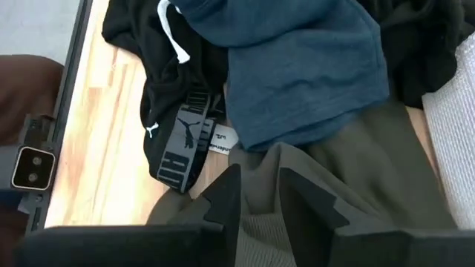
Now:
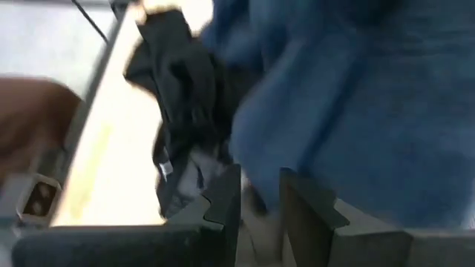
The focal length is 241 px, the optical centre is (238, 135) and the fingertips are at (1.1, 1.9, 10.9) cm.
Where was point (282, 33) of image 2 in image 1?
out of view
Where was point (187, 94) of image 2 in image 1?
[170, 49]
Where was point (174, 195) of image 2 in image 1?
[164, 157]
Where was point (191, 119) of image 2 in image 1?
[177, 78]
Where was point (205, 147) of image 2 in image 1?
[193, 105]
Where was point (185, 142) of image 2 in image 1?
[172, 102]
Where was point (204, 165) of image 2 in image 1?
[193, 124]
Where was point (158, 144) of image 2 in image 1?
[144, 104]
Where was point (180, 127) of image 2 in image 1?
[165, 86]
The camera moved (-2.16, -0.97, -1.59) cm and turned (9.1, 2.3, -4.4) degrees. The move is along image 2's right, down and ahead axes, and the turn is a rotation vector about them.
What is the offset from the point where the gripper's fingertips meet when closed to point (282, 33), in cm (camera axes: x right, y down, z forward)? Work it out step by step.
Same point in image 1: out of view, so can't triangulate
Estimated depth ≈ 15.2 cm
Right of the camera = (x − centre x) × depth ÷ focal length = (282 − 238) × 15.2 ÷ 241 = 2.8 cm
Down from the camera = (y − centre y) × depth ÷ focal length = (33 − 135) × 15.2 ÷ 241 = -6.4 cm
From the fingertips = (right, down, depth) − fingertips = (2.8, -6.4, 15.2) − (1.1, 1.9, 10.9) = (1.7, -8.3, 4.3) cm
Is that point where the fingertips would close? no
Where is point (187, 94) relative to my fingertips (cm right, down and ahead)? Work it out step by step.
Same point in image 1: (170, 49)
Lens distortion: small
Corrected for the turn = (170, 49) rotated by (-9.1, -2.3, 4.4) degrees = (168, 84)
Parallax in x = 168 − 187 = -19 px
Pixels from centre = 168 − 238 = -70 px
Depth = (focal length × move right − pixels from centre × move ahead) ÷ parallax = (241 × (-2.16) − (-70) × (-1.59)) ÷ (-19) = (-520.56 − 111.3) ÷ (-19) = -631.86 ÷ (-19) = 33.3 cm
Right of the camera = (x − centre x) × depth ÷ focal length = (187 − 238) × 33.3 ÷ 241 = -7.0 cm
Down from the camera = (y − centre y) × depth ÷ focal length = (94 − 135) × 33.3 ÷ 241 = -5.7 cm
From the fingertips = (right, down, depth) − fingertips = (-7.0, -5.7, 33.3) − (1.1, 1.9, 10.9) = (-8.1, -7.6, 22.4) cm
Is that point where the fingertips would close? no
